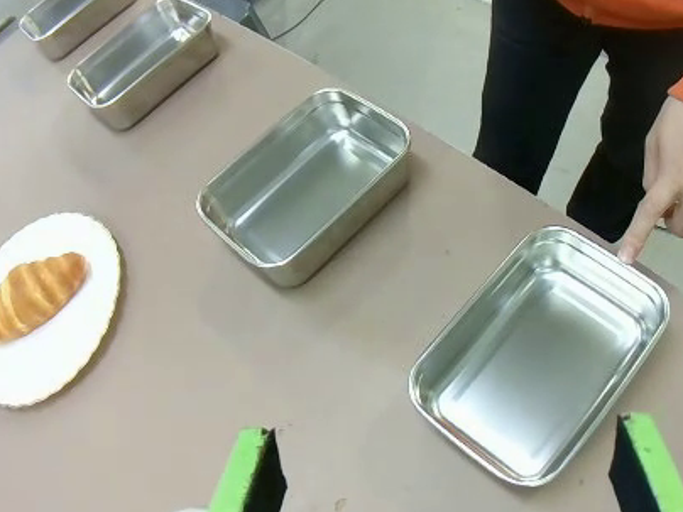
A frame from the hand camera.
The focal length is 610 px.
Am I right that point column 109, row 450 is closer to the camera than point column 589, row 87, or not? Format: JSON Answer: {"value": true}
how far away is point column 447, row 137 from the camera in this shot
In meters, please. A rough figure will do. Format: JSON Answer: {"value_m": 1.8}
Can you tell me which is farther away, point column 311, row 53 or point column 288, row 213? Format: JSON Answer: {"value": "point column 311, row 53"}
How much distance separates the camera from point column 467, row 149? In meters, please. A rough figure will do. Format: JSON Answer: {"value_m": 1.7}
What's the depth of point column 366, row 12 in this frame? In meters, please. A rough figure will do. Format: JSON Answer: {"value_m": 2.2}
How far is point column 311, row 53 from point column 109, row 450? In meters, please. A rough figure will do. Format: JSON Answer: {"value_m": 1.9}
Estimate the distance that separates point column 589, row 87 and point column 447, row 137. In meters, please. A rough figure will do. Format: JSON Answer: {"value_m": 0.5}
